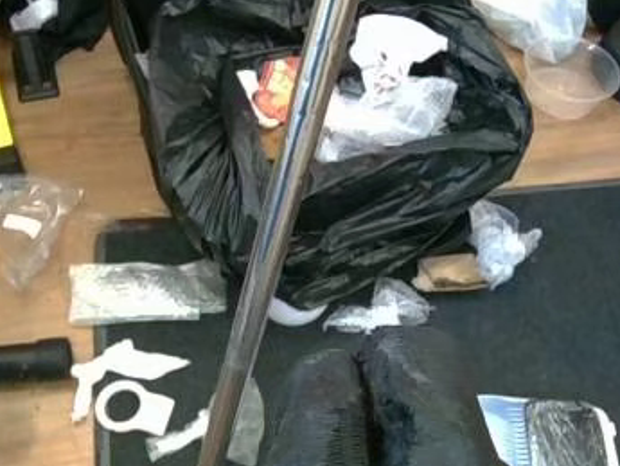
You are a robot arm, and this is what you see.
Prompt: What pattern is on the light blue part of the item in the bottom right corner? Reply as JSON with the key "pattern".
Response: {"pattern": "stripes"}

Prompt: Tell me how far into the scene the black rubbish bag at x=425, y=179 sits, measured from the camera.
Response: 946 mm

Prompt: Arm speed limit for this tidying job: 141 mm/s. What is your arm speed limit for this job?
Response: The arm speed limit is 141 mm/s.

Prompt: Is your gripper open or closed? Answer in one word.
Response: Closed

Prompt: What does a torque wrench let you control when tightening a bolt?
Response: The tightening torque applied.

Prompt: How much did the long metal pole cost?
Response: Can't tell from the photo.

